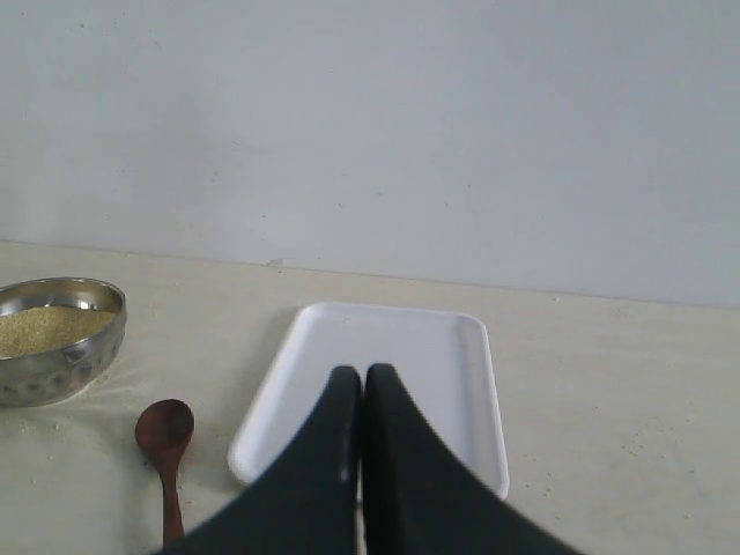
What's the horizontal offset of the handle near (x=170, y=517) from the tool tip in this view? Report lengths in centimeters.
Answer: 12.0 cm left
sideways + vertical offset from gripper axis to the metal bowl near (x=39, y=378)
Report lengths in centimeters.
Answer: 24.1 cm left and 16.6 cm down
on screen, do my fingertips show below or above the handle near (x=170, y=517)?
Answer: above
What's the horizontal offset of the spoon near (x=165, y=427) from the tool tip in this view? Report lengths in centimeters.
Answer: 14.6 cm left
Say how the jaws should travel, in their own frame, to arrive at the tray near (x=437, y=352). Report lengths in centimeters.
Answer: 7.3 cm right, 21.0 cm down and 38.1 cm forward
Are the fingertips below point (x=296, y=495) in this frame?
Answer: no
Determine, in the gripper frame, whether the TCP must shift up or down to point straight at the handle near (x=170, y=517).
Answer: down
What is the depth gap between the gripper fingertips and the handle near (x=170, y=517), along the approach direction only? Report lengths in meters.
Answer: 0.179 m
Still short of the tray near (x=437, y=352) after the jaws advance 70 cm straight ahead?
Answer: no
